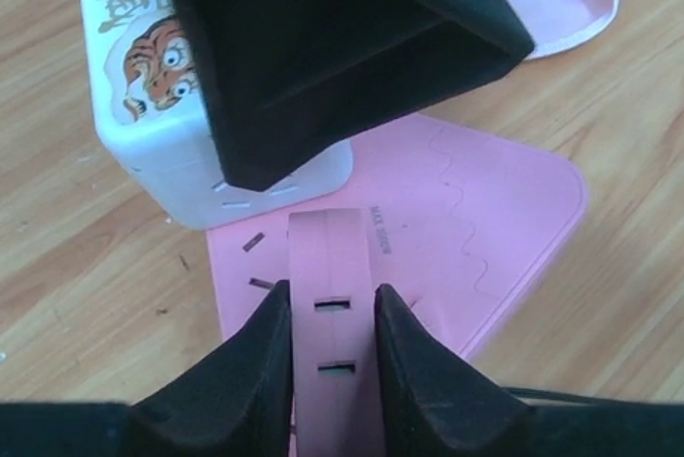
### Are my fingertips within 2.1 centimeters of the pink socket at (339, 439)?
No.

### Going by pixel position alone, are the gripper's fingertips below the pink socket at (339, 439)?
No.

